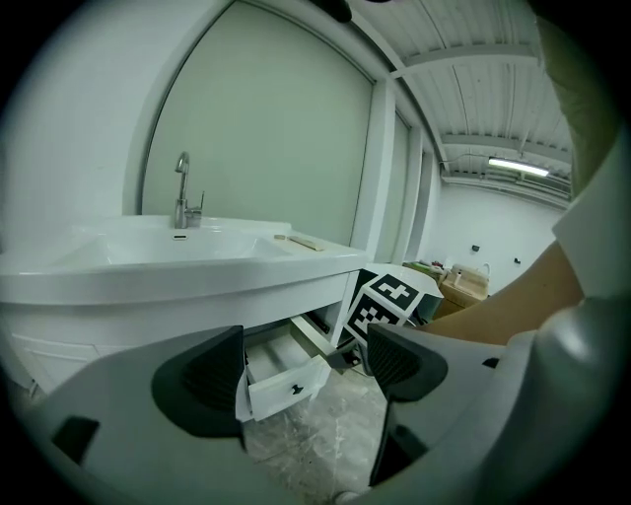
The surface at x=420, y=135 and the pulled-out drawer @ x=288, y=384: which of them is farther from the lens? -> surface at x=420, y=135
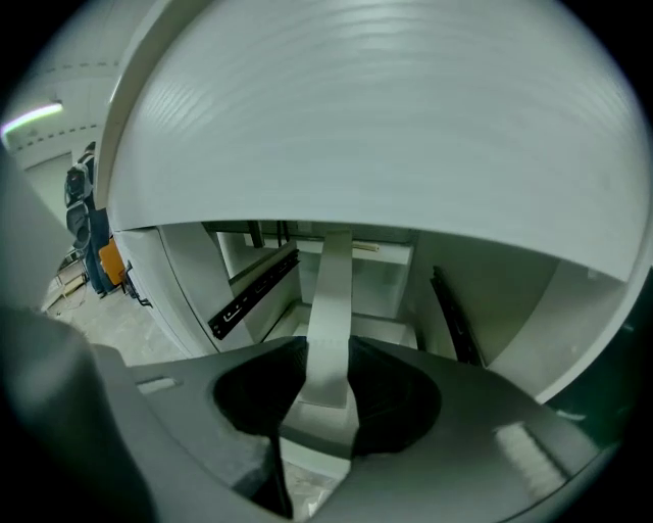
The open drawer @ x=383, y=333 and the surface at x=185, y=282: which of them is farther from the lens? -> open drawer @ x=383, y=333
